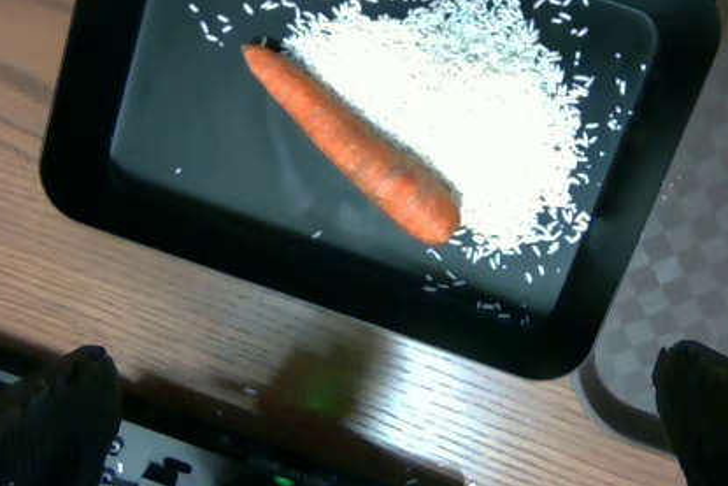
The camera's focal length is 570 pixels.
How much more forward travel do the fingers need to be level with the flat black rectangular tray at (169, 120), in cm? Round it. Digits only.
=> 21
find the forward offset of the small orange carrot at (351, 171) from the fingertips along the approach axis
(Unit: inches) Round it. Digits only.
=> 7
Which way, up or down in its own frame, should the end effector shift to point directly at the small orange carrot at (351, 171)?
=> down
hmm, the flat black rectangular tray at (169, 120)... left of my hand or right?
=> left
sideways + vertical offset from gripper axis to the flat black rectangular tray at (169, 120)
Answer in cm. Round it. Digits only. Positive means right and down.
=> -11, 3
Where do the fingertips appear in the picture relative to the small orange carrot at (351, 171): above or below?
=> below
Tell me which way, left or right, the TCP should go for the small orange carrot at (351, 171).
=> left
